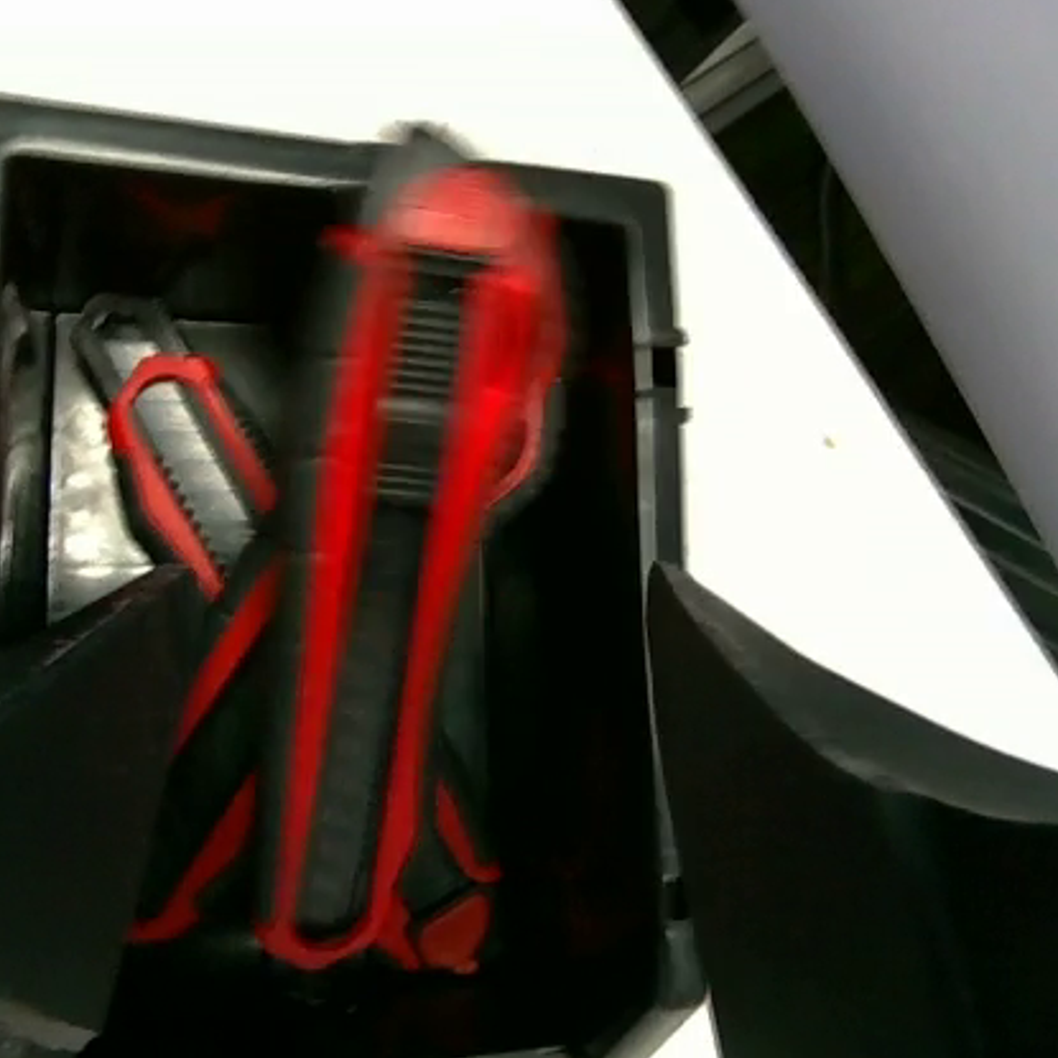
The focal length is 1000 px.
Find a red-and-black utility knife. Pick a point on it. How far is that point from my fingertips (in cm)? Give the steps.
Where the fingertips would meet: at (417, 595), depth: about 14.9 cm
Red-and-black utility knife: at (421, 419), depth: about 15.6 cm
Forward = object depth - fingertip depth = 15.6 - 14.9 = 0.7 cm
Right of the fingertips: about 0.0 cm
Down from the fingertips: about -2.7 cm
Distance = sqrt(forward^2 + right^2 + down^2) = sqrt(0.7^2 + 0.0^2 + (-2.7)^2) = 2.8 cm
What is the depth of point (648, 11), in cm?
29.9
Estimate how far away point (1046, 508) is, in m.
0.305
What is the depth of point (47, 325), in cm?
20.7
